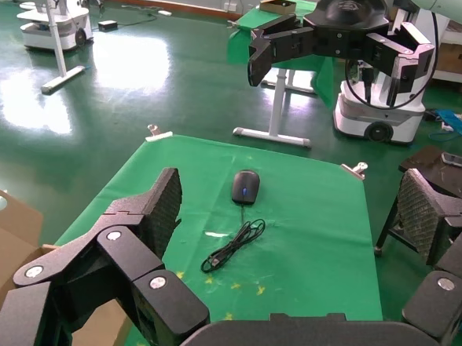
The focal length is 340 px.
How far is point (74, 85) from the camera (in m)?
2.743
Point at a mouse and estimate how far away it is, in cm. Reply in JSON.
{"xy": [247, 177], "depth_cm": 79.3}
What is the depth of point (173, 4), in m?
4.507
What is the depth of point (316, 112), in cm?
290.7
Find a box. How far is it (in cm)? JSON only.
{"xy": [459, 59], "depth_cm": 345.6}
